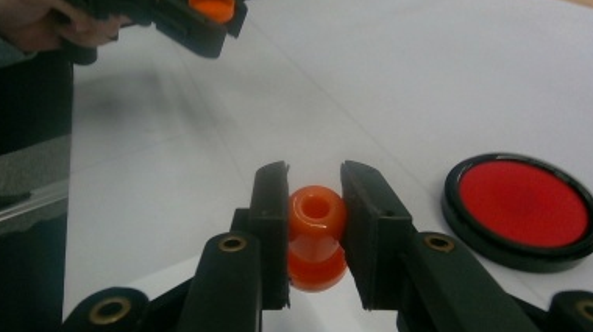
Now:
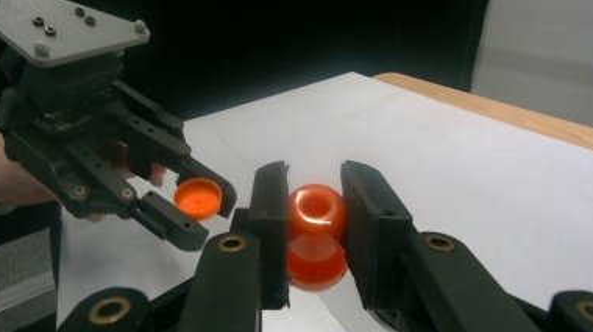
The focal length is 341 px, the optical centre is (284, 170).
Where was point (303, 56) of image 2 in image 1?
out of view
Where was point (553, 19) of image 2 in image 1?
out of view
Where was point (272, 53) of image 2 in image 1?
out of view
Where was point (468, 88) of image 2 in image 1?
hidden
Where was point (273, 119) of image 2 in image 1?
[319, 7]
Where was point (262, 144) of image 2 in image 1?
[306, 34]
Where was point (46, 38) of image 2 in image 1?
out of view
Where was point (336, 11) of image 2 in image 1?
out of view
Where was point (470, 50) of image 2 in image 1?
out of view
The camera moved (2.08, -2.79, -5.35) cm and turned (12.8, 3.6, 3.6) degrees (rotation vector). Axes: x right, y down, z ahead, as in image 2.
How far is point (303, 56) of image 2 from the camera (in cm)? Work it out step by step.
Same point in image 1: out of view, so can't triangulate
Depth by eye: about 99.4 cm
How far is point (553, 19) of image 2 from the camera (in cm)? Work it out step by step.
Same point in image 1: out of view, so can't triangulate
Depth by eye: about 125.2 cm
